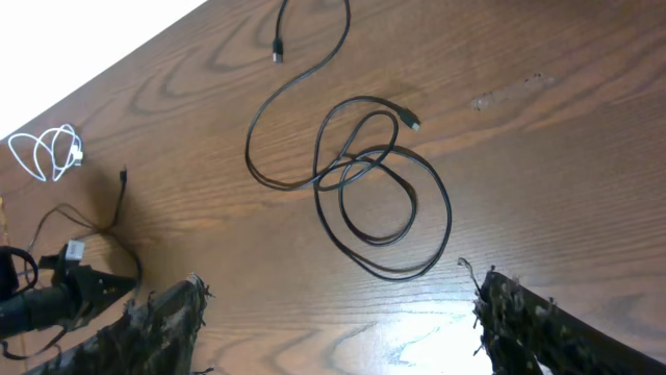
Determine whether the point at x=54, y=310 or the point at x=647, y=95 is closer to the camera.
A. the point at x=647, y=95
B. the point at x=54, y=310
A. the point at x=647, y=95

Which is nearer in depth, the point at x=299, y=263 or the point at x=63, y=91?
A. the point at x=299, y=263
B. the point at x=63, y=91
A. the point at x=299, y=263

Please tell me the depth of the point at x=33, y=28 as seen from the camera.
A. 544.7 cm
B. 113.1 cm
C. 248.2 cm
D. 51.5 cm
D. 51.5 cm

does the point at x=582, y=211 sit further than 20 cm away from the lens
A. No
B. Yes
B. Yes

Estimate depth: the point at x=53, y=134.
A. 191.6 cm
B. 117.3 cm
C. 71.8 cm
C. 71.8 cm

